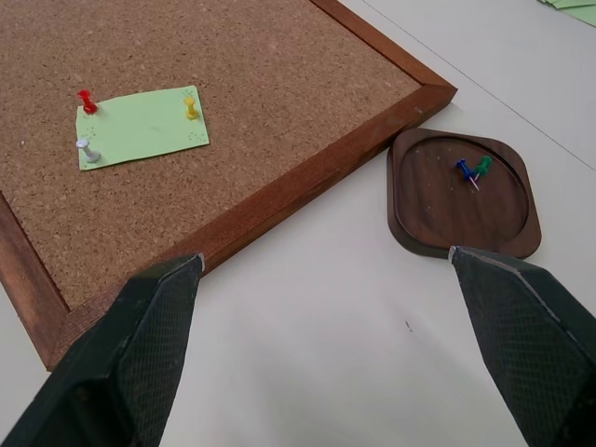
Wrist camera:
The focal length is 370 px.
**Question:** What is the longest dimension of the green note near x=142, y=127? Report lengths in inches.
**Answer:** 2.9in

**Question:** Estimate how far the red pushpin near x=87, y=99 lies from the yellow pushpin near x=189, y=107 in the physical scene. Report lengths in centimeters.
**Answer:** 6.1cm

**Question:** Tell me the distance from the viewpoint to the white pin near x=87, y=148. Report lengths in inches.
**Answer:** 7.9in

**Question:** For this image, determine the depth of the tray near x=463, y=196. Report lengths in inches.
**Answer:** 8.9in

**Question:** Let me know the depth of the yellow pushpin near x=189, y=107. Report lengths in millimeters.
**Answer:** 224mm

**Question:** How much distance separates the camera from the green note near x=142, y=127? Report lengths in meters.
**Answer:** 0.222m

